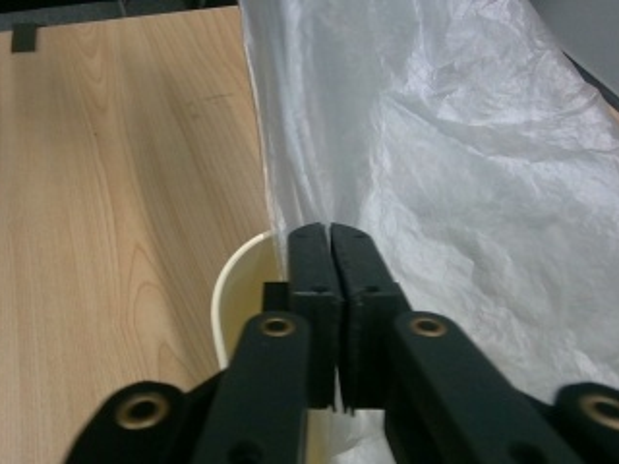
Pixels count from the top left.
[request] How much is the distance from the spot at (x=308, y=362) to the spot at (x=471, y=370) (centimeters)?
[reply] about 2.3 centimeters
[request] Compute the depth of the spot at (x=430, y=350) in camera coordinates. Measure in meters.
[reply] about 0.064 meters
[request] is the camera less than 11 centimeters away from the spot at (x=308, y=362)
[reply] yes
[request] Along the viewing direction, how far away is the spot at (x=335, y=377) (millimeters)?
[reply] about 81 millimeters
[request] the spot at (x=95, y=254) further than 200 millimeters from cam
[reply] yes
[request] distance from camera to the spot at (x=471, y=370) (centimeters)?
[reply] about 6.0 centimeters
